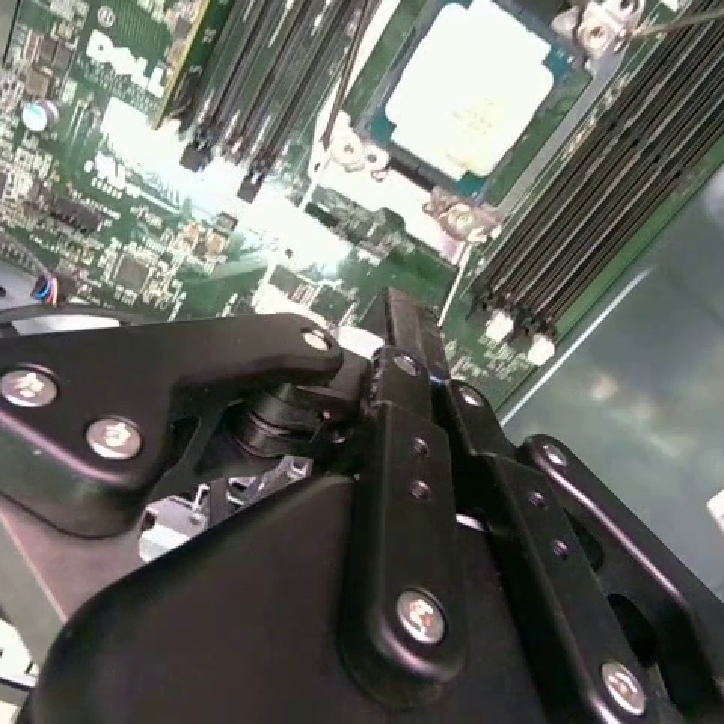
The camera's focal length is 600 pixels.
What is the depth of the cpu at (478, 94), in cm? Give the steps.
True size ~ 4.4 cm
Edges: (414, 54), (526, 124)
Size in pixels = sqrt((526 - 414)**2 + (124 - 54)**2) = 132 px
Depth = focal length * true size / size in pixels = 600 * 4.4 / 132 = 20.0 cm
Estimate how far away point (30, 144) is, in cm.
21.3
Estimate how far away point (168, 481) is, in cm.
9.5
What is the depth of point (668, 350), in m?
0.198
